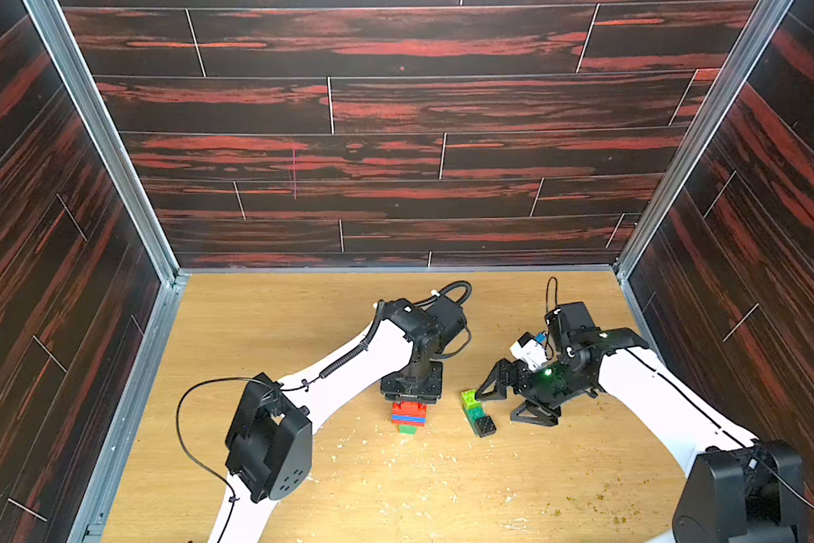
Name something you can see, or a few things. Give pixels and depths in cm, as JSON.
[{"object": "teal green long lego brick", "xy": [472, 414], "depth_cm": 95.1}, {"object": "black square lego brick", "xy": [485, 425], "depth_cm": 91.3}]
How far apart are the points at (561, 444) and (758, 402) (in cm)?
33.5
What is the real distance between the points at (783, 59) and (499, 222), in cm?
55.0
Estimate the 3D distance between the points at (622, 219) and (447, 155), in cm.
48.1
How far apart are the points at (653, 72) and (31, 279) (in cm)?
113.5
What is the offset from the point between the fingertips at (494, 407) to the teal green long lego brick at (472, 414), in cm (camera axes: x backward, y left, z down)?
-11.0, 1.6, 3.4
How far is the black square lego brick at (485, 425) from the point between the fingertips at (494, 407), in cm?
8.8
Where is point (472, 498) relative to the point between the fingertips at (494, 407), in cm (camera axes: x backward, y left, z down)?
-2.4, 3.4, 17.0
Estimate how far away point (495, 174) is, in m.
1.028
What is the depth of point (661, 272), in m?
1.102
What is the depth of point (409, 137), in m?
0.951
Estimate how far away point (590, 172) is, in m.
1.034
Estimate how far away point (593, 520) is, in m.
0.836
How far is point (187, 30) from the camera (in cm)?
80.8
